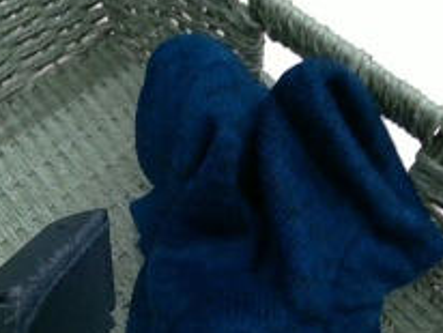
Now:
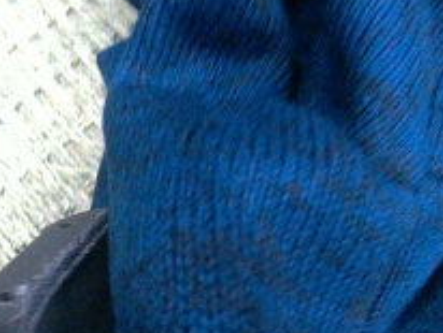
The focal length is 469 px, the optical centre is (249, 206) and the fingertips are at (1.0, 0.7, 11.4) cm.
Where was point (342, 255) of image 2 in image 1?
out of view
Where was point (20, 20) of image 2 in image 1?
[72, 174]
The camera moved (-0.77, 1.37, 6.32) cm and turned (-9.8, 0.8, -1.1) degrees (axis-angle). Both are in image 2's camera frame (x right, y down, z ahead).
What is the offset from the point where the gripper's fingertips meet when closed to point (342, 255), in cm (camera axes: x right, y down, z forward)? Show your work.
Same point in image 1: out of view, so can't triangulate
Depth ≈ 7.1 cm
Right of the camera = (x - centre x) × depth / focal length = (342 - 249) × 7.1 / 469 = 1.4 cm
Down from the camera = (y - centre y) × depth / focal length = (255 - 206) × 7.1 / 469 = 0.7 cm
Offset = (right, down, depth) - fingertips = (1.4, 0.7, 7.1) - (1.0, 0.7, 11.4) = (0.4, 0.0, -4.3) cm
Between the fingers? maybe
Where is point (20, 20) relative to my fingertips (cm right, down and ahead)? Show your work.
Same point in image 1: (72, 174)
Lens distortion: small
With the camera's turn undone = (72, 174) rotated by (9.8, -0.8, 1.1) degrees = (61, 88)
Disparity in y = 88 - 20 = 68 px
Pixels from centre = 88 - 206 = -118 px
Depth = (focal length × move down - pixels from centre × move ahead) / disparity = (469 × 1.37 - (-118) × 6.32) / 68 = (642.53 - (-745.76)) / 68 = 1388.29 / 68 = 20.4 cm
Right of the camera ≈ -10.1 cm
Down from the camera ≈ -8.2 cm
Offset = (right, down, depth) - fingertips = (-10.1, -8.2, 20.4) - (1.0, 0.7, 11.4) = (-11.1, -8.9, 9.0) cm
Between the fingers? no
